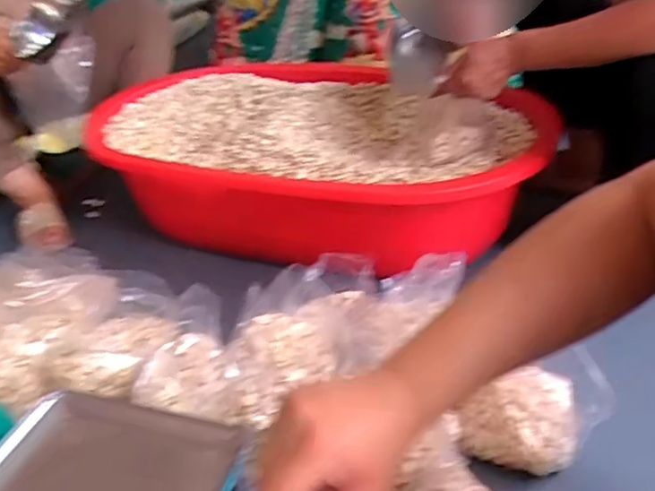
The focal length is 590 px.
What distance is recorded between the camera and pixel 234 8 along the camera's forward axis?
1.70 m

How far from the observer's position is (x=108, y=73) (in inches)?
53.36

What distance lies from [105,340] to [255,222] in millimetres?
353

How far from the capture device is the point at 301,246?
1.09 m

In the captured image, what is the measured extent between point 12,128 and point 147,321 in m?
0.70

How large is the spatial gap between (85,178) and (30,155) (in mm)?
180

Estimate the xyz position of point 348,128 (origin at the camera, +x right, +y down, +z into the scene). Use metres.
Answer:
(0.044, -0.247, 1.238)

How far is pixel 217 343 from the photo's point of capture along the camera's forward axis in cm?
78.5

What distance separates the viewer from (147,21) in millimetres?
1448

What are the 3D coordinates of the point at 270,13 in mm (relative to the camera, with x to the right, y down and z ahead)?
(-167, -673, 1703)

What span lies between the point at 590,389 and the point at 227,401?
0.44m

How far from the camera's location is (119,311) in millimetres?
901

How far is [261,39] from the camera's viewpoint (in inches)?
69.20

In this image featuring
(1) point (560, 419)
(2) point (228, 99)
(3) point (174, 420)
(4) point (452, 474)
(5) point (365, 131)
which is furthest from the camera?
(2) point (228, 99)

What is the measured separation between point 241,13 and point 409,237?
1034mm

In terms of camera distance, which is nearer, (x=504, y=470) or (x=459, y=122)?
(x=504, y=470)

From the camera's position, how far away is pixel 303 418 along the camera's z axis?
1.118 ft

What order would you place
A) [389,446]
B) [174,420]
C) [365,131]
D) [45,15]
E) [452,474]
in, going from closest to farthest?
[389,446] → [174,420] → [452,474] → [45,15] → [365,131]

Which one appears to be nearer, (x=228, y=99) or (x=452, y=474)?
(x=452, y=474)

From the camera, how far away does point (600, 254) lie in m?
0.35

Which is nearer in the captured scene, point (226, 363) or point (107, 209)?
point (226, 363)

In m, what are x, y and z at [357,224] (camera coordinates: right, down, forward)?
(0.050, -0.035, 0.984)

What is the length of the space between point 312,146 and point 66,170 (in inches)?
30.51
